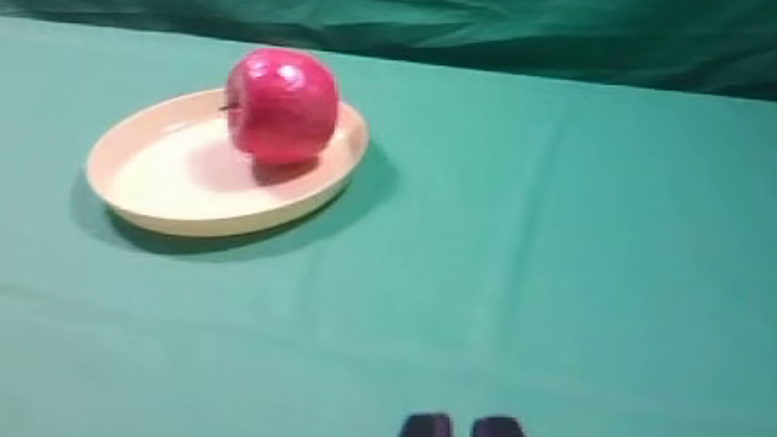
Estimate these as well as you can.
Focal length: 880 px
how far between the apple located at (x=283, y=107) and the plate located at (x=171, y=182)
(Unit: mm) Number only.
104
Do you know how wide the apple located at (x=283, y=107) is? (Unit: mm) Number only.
72
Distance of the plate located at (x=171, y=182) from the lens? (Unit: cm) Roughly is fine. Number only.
60
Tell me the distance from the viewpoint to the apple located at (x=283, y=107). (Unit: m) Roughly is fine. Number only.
0.56
